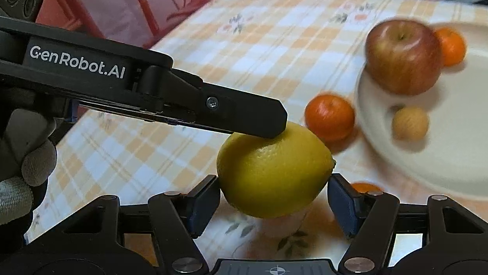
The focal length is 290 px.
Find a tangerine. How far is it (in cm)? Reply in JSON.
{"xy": [329, 114], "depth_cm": 21.6}
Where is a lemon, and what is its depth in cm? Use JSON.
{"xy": [275, 176], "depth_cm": 12.5}
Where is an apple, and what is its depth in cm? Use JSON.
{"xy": [403, 51], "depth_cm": 19.9}
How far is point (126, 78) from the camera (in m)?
0.086
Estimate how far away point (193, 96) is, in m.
0.110
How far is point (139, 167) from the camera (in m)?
0.285
